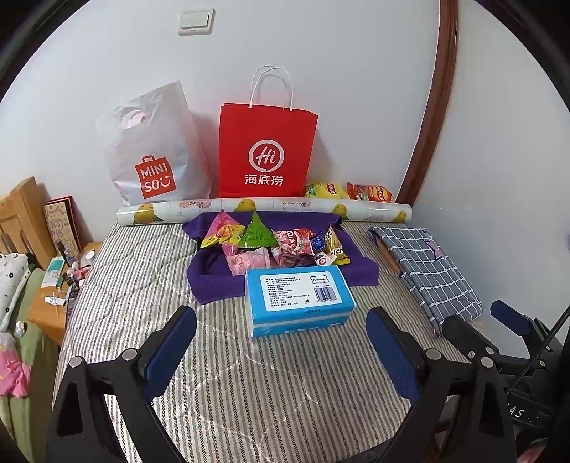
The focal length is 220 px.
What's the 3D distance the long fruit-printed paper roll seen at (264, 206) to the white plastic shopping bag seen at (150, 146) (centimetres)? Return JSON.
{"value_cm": 30.6}
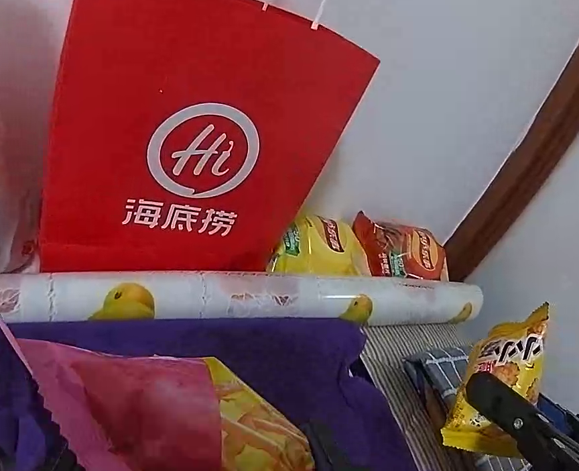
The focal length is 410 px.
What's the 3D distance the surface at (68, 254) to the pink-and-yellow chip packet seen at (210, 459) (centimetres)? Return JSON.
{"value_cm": 29.2}
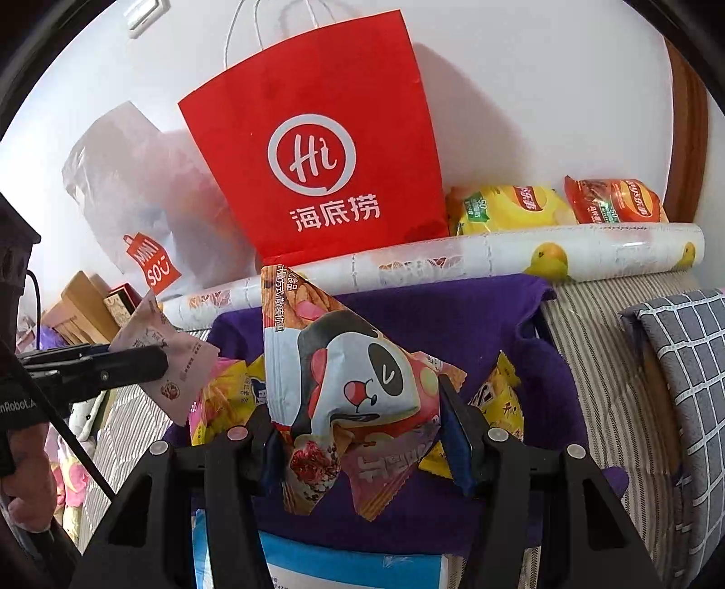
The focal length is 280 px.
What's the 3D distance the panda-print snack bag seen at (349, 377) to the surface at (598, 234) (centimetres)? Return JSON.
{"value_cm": 28.4}
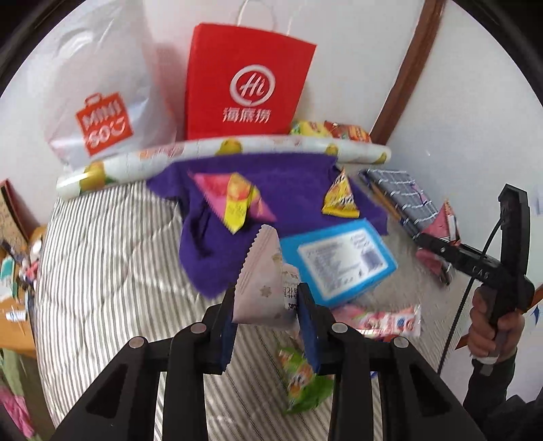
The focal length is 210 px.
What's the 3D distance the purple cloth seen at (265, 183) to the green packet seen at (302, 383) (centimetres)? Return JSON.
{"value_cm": 31.8}
